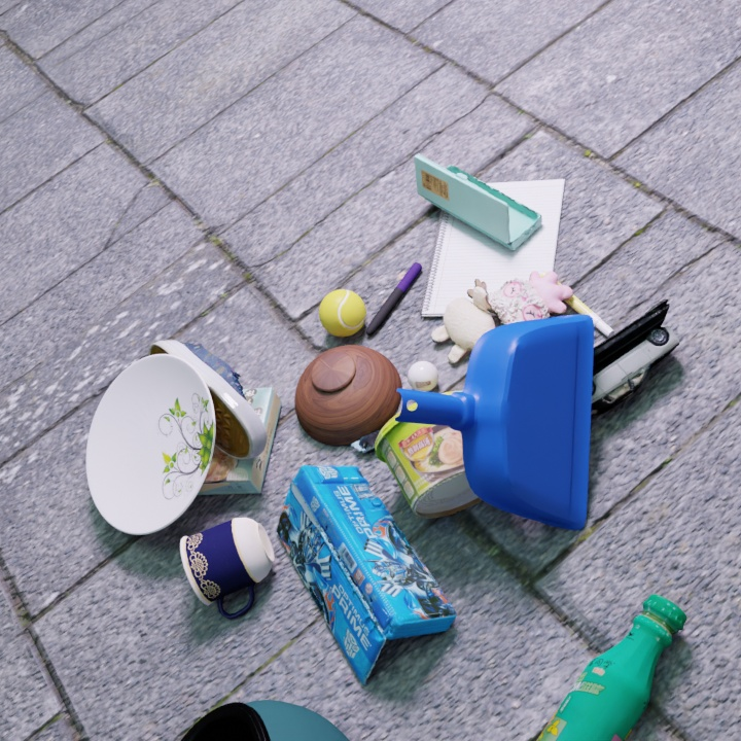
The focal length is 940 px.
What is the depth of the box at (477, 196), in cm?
133.1
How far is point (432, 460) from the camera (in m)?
1.04
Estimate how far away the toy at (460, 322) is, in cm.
124.1
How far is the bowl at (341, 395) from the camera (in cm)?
123.1
